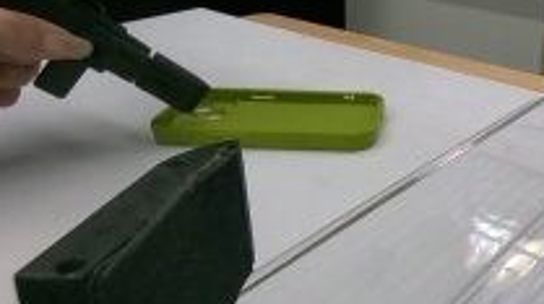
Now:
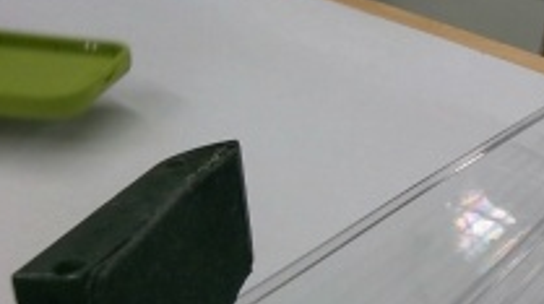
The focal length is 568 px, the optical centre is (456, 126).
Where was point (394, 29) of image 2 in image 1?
[380, 60]
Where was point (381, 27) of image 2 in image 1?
[368, 58]
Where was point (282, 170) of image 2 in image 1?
[266, 202]
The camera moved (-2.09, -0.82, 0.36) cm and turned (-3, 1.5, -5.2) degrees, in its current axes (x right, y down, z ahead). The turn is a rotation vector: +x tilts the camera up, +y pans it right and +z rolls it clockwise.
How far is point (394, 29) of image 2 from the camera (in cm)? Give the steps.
In image 1: (380, 60)
Lens distortion: small
With the camera's turn undone = (380, 60) rotated by (3, -1.5, 5.2) degrees = (372, 22)
Shift in x = 372 - 394 = -22 px
Pixels from centre = 372 - 456 = -84 px
Depth = (focal length × move right - pixels from centre × move ahead) / shift = (568 × (-2.09) - (-84) × 0.36) / (-22) = (-1187.12 - (-30.24)) / (-22) = -1156.88 / (-22) = 52.6 cm
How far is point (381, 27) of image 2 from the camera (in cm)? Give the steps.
In image 1: (368, 58)
Lens distortion: small
With the camera's turn undone = (368, 58) rotated by (3, -1.5, 5.2) degrees = (360, 19)
Shift in x = 360 - 381 = -21 px
Pixels from centre = 360 - 456 = -96 px
Depth = (focal length × move right - pixels from centre × move ahead) / shift = (568 × (-2.09) - (-96) × 0.36) / (-21) = (-1187.12 - (-34.56)) / (-21) = -1152.56 / (-21) = 54.9 cm
